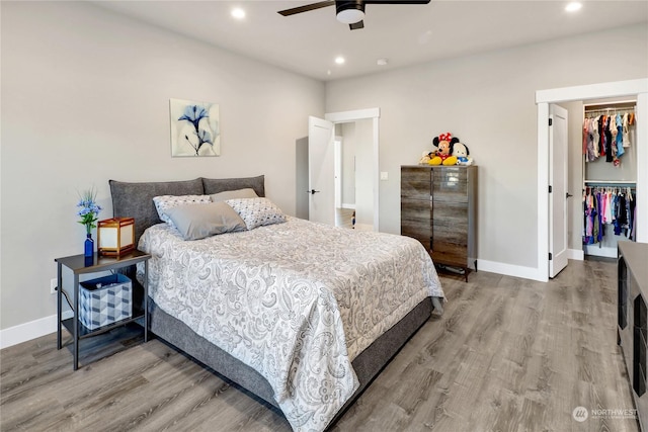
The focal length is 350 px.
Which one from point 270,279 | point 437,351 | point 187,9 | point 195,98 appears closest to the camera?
point 270,279

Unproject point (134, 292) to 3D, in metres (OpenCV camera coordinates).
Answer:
(-1.63, 0.66, 3.01)

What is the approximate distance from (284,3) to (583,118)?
4.30m

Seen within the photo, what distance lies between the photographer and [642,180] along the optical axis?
3455 millimetres

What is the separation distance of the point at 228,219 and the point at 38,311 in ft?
5.38

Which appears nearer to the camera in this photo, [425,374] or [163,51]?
[425,374]

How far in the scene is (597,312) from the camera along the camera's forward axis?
3170mm

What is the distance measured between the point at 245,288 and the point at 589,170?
206 inches

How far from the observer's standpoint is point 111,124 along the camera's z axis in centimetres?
311

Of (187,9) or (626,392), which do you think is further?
(187,9)

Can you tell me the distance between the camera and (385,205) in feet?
17.2

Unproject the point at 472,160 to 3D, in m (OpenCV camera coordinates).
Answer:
(1.85, -0.70, 4.38)

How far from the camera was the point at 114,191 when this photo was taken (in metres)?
3.07

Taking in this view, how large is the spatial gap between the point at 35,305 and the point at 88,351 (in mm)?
674

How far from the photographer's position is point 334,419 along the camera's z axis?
1864mm

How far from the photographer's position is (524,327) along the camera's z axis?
2912mm

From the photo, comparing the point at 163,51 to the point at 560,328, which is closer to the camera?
the point at 560,328

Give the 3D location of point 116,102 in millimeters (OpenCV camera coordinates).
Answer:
(-1849, -1013, 3135)

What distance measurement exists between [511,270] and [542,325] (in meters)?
1.44

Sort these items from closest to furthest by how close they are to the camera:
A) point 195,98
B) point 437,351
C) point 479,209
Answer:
point 437,351
point 195,98
point 479,209

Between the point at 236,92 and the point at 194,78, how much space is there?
22.4 inches

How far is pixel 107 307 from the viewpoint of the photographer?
8.40ft

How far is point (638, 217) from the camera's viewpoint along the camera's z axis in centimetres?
351
